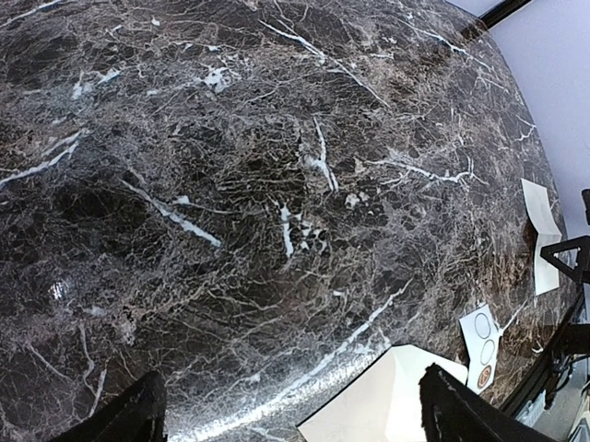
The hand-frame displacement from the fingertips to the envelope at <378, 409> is 8.0 centimeters right, 16.8 centimeters down and 9.3 centimeters forward.
